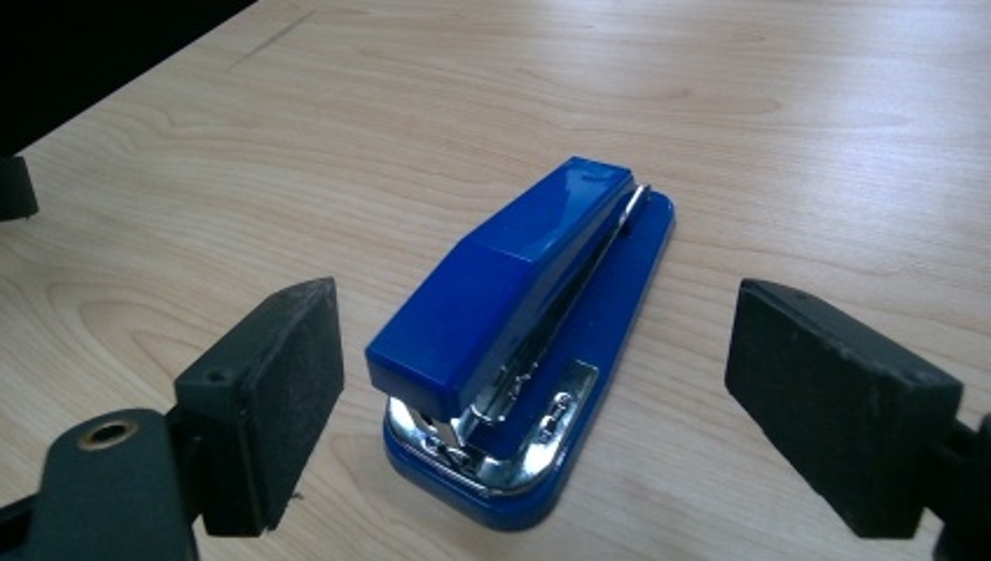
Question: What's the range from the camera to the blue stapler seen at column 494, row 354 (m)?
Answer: 0.118 m

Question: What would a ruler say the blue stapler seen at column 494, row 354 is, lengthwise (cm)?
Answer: 11.4 cm

